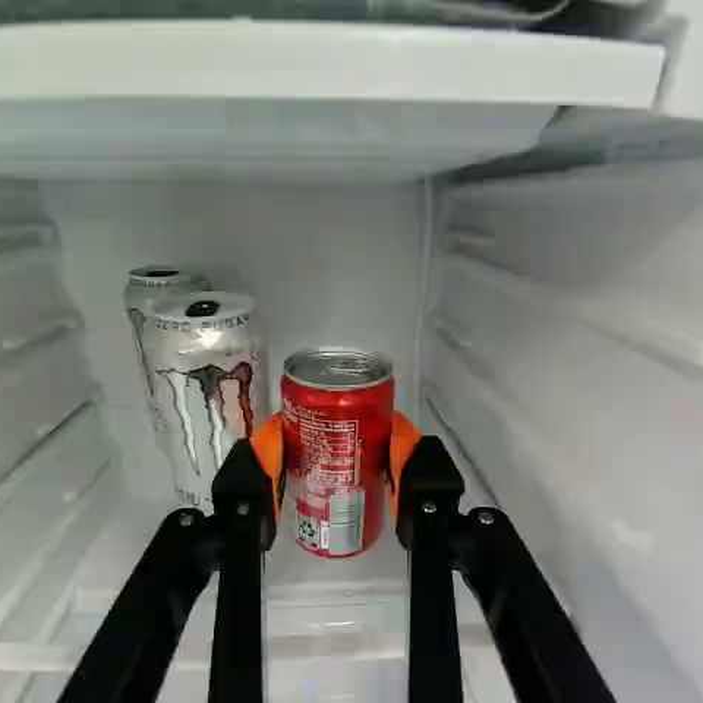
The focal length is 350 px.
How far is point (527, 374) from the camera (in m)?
0.225
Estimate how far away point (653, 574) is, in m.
0.143
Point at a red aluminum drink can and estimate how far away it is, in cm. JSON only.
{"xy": [337, 391], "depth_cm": 16.0}
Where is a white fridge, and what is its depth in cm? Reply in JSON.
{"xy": [535, 216], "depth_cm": 21.3}
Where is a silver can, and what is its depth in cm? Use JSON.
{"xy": [204, 343], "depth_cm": 17.1}
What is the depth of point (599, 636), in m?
0.168
